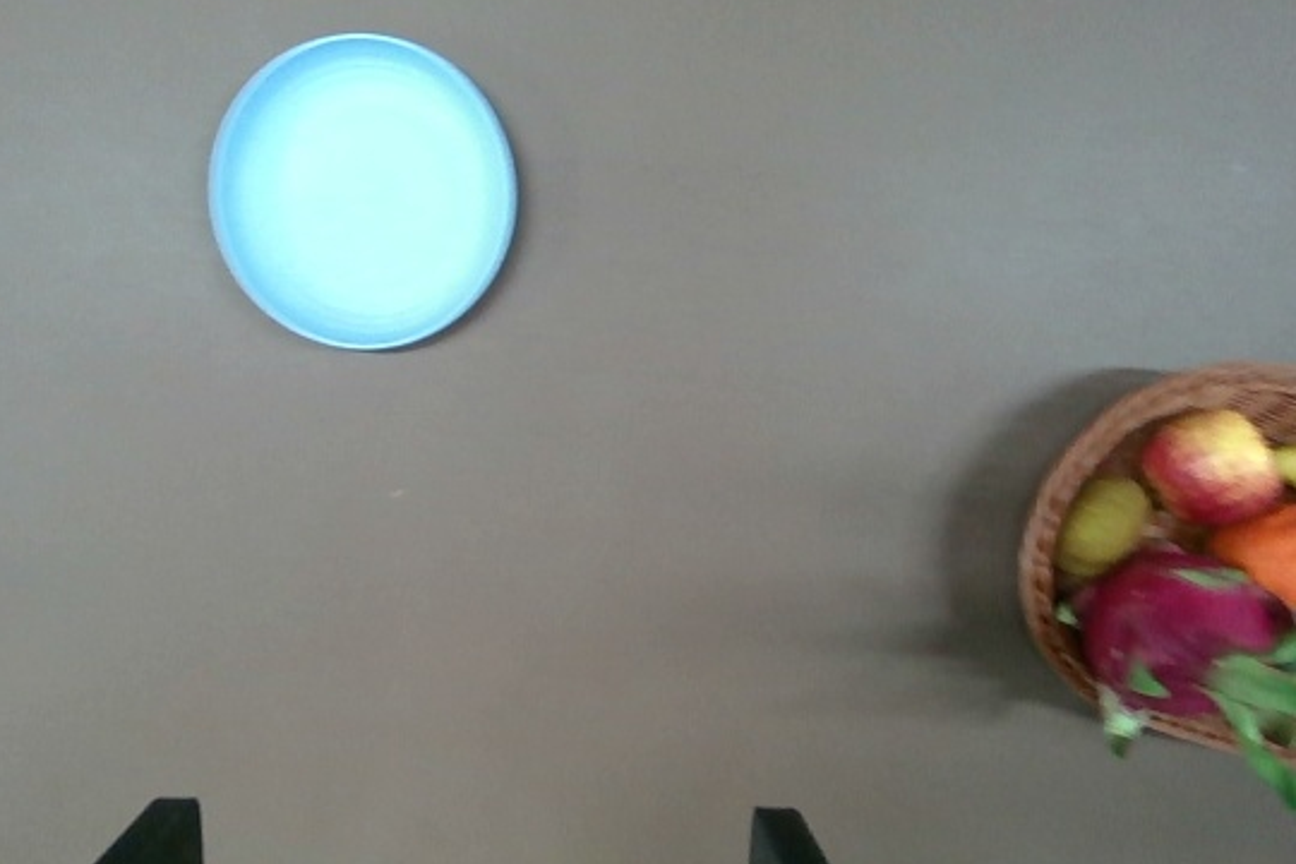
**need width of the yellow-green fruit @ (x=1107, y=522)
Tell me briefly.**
The yellow-green fruit @ (x=1107, y=522) measures 49 millimetres across.

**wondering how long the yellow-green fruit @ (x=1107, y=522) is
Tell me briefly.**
Judging from the image, the yellow-green fruit @ (x=1107, y=522) is about 70 millimetres long.

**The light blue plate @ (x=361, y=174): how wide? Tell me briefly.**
The breadth of the light blue plate @ (x=361, y=174) is about 203 millimetres.

